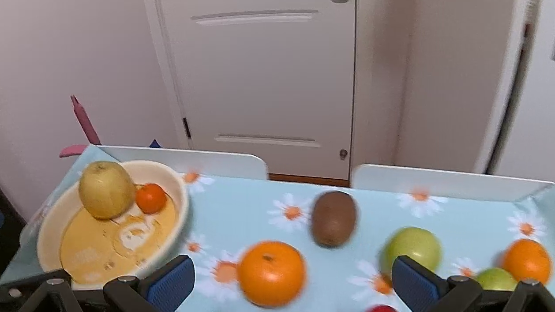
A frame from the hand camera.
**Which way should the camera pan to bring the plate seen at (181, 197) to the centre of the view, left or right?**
left

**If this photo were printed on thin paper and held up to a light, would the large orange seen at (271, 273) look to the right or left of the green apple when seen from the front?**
left

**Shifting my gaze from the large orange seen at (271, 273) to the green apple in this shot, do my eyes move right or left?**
right

